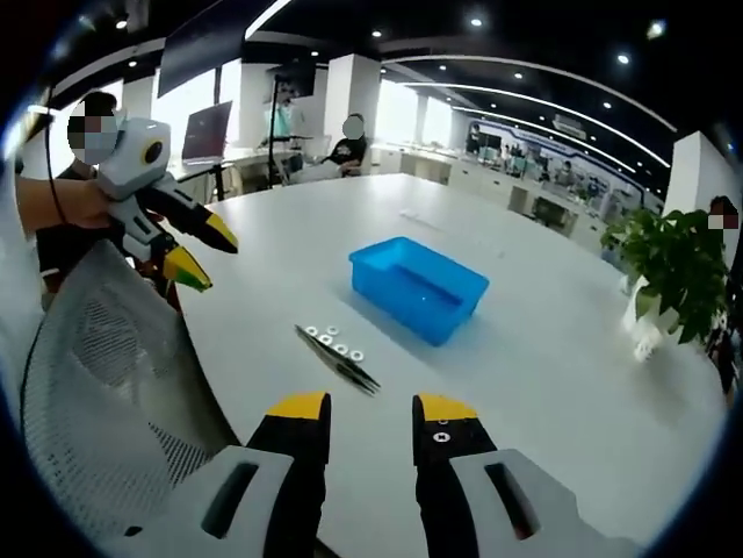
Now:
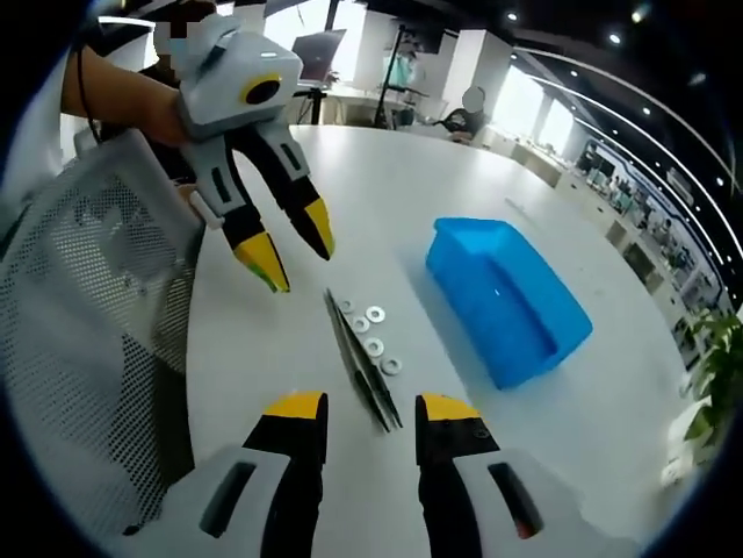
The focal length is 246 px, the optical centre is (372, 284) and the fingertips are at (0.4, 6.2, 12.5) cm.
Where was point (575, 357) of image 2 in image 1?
[484, 305]
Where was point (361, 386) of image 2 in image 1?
[344, 372]
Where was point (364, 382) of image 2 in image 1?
[344, 368]
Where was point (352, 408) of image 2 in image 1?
[344, 387]
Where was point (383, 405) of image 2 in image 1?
[363, 379]
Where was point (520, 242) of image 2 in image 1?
[416, 247]
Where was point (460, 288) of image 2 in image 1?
[382, 294]
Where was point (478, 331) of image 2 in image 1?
[404, 315]
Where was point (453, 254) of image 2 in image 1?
[370, 274]
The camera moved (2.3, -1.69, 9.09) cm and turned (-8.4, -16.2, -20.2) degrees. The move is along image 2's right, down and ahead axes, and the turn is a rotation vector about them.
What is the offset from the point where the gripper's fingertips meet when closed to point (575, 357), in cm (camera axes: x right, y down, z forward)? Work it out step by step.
Match in image 1: (484, 305)
Lens distortion: too large to triangulate
Depth: about 20.6 cm
Right of the camera: about 23.7 cm
Down from the camera: about 8.5 cm
Offset = (right, down, depth) - fingertips = (23.7, 8.5, 20.6) - (0.4, 6.2, 12.5) = (23.3, 2.3, 8.1) cm
If I closed now, would that point be between the fingertips? no
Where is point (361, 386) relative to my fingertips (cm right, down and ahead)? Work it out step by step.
Match in image 1: (344, 372)
Lens distortion: small
With the camera's turn undone = (344, 372) rotated by (8.4, 16.2, 20.2) degrees = (391, 331)
Shift in y = 331 - 386 = -55 px
Pixels from centre = 331 - 284 = 47 px
Depth = (focal length * move down - pixels from centre * move ahead) / shift = (246 * (-1.69) - 47 * 9.09) / (-55) = (-415.74 - 427.23) / (-55) = -842.97 / (-55) = 15.3 cm
Right of the camera: about -0.7 cm
Down from the camera: about 6.7 cm
Offset = (right, down, depth) - fingertips = (-0.7, 6.7, 15.3) - (0.4, 6.2, 12.5) = (-1.1, 0.5, 2.8) cm
If I closed now, would that point be between the fingertips? no
